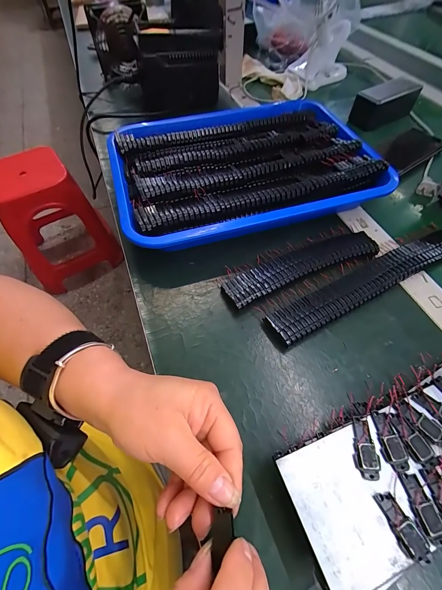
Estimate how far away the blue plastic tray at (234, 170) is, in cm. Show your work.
Opposite edges: (117, 210), (392, 168)
True size ≈ 40.0 cm
Apparent size = √((392 - 117)² + (210 - 168)²) = 278 px
Focal length ≈ 270 px
Distance from the camera = focal length × true size / apparent size = 270 × 40.0 / 278 = 38.8 cm
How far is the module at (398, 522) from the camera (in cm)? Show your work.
Opposite edges: (375, 493), (427, 561)
True size ≈ 5.4 cm
Apparent size = √((427 - 375)² + (561 - 493)²) = 86 px
Distance from the camera = focal length × true size / apparent size = 270 × 5.4 / 86 = 17.0 cm
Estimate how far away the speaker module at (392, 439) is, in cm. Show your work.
Opposite edges: (374, 412), (403, 472)
True size ≈ 4.9 cm
Apparent size = √((403 - 374)² + (472 - 412)²) = 67 px
Distance from the camera = focal length × true size / apparent size = 270 × 4.9 / 67 = 19.7 cm
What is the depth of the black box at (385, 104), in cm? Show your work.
Opposite edges: (348, 120), (422, 87)
True size ≈ 15.0 cm
Apparent size = √((422 - 348)² + (120 - 87)²) = 81 px
Distance from the camera = focal length × true size / apparent size = 270 × 15.0 / 81 = 50.0 cm
